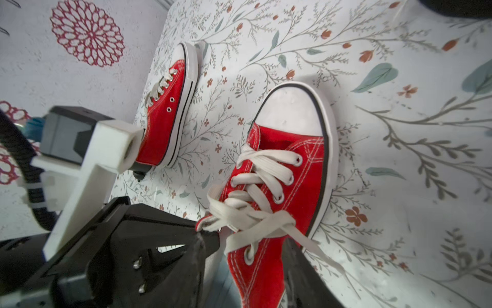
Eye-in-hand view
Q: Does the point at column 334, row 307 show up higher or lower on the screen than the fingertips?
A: Lower.
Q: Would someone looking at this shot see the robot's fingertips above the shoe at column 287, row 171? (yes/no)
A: No.
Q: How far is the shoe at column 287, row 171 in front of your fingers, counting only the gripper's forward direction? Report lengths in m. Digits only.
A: 0.051
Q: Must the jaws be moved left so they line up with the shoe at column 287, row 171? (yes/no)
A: No.
